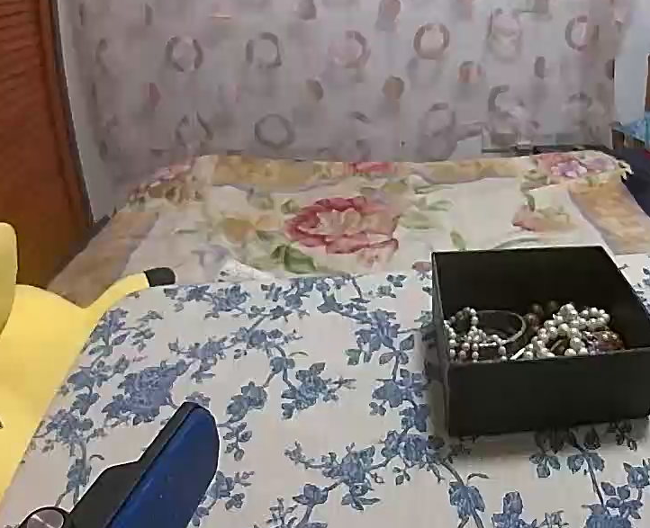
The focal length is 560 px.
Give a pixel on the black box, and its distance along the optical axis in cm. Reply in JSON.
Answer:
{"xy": [547, 393], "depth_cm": 28.3}

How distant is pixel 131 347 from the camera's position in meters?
0.42

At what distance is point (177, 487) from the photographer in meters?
0.10

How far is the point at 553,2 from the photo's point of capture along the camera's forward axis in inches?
73.87

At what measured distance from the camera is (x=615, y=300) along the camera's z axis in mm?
342

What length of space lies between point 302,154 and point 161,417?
196.4cm

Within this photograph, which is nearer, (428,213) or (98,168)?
(428,213)

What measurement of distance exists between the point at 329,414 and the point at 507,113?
2060 mm

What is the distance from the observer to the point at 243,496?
11.23 inches

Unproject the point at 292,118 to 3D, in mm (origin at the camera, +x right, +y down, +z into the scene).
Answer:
(-143, -577, 2166)

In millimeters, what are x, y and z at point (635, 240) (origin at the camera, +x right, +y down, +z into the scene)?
(652, -48, 1040)

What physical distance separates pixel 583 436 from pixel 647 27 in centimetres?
231.4

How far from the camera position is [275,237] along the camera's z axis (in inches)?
47.32

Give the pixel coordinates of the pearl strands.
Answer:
(569,322)

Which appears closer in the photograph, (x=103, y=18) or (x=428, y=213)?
(x=428, y=213)

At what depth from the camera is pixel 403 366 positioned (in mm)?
371

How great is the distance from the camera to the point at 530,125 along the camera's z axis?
213.6 centimetres

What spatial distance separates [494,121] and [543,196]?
3.247 feet

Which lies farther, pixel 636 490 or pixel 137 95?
pixel 137 95
